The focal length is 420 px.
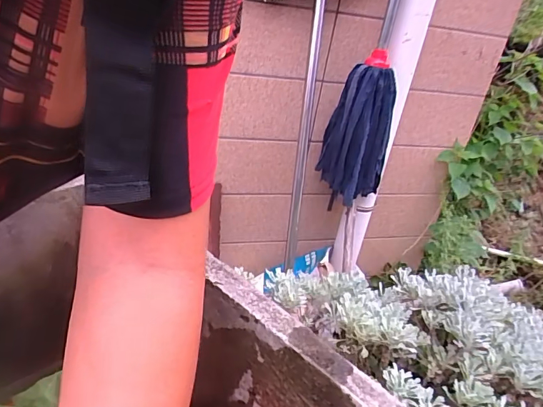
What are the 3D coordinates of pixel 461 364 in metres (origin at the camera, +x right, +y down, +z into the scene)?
(0.279, 0.237, 0.630)

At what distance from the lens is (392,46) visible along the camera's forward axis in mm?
938

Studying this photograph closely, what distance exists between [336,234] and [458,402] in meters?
0.682

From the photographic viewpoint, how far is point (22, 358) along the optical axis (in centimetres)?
46.5

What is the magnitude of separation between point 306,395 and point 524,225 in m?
2.331

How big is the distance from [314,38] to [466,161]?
2.109 ft

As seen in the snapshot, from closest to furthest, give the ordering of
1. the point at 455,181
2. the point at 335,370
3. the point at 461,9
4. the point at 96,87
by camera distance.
the point at 96,87 < the point at 335,370 < the point at 461,9 < the point at 455,181

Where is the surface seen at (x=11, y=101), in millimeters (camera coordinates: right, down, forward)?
(-127, -50, 203)

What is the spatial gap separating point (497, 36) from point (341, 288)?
2.493 ft

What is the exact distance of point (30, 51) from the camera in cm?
19.0

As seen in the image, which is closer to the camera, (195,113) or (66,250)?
(195,113)

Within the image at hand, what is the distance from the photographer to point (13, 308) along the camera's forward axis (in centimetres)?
44.8

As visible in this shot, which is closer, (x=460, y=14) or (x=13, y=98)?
(x=13, y=98)

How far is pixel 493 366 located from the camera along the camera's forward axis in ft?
2.026

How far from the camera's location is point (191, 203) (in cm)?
25.2

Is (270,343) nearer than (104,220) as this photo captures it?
No

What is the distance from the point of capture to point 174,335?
0.244 m

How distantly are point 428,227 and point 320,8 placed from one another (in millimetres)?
801

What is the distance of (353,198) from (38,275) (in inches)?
30.55

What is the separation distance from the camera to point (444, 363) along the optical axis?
66.1 centimetres

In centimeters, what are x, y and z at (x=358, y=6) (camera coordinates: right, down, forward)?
(19.7, -44.7, 96.6)

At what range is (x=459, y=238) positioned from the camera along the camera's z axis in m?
1.269

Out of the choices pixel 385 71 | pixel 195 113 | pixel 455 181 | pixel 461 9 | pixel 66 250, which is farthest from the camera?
pixel 455 181
